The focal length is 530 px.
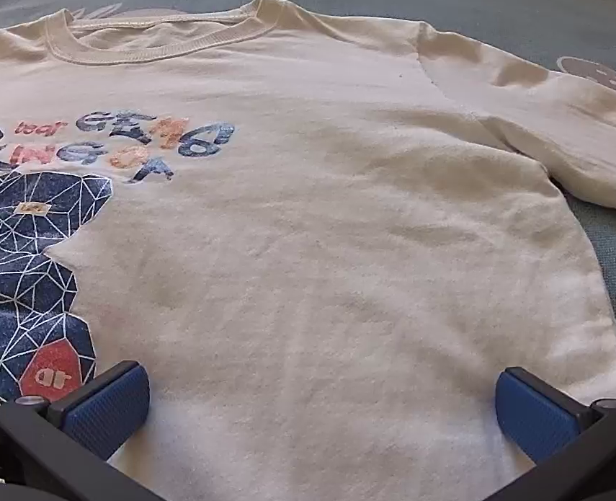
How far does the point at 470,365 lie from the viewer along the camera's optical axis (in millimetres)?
151

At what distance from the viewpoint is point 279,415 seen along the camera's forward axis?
14.1cm

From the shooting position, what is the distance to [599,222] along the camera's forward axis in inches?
7.83

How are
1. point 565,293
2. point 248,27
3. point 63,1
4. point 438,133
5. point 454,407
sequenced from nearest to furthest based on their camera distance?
point 454,407 < point 565,293 < point 438,133 < point 248,27 < point 63,1

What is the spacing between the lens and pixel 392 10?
0.376 meters

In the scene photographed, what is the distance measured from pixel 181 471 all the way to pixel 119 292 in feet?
0.220

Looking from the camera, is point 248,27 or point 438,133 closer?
point 438,133

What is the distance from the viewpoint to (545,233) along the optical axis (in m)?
0.186

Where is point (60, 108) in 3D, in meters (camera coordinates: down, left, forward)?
(-0.076, 0.135, 0.263)

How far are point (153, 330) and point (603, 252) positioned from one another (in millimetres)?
165

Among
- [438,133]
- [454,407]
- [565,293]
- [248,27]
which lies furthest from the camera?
[248,27]

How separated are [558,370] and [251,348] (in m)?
0.092

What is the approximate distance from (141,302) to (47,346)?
0.035 meters

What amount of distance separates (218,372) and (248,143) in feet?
0.369

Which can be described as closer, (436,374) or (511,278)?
(436,374)

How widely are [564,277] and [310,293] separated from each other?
88 millimetres

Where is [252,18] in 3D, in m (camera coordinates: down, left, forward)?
(-0.155, 0.038, 0.335)

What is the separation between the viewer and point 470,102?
0.851ft

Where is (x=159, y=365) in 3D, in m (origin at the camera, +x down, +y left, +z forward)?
(0.034, 0.044, 0.152)

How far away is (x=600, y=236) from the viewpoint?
0.192m

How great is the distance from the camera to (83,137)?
0.240m

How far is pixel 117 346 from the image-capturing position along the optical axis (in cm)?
15.6

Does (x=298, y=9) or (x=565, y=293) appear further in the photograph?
(x=298, y=9)
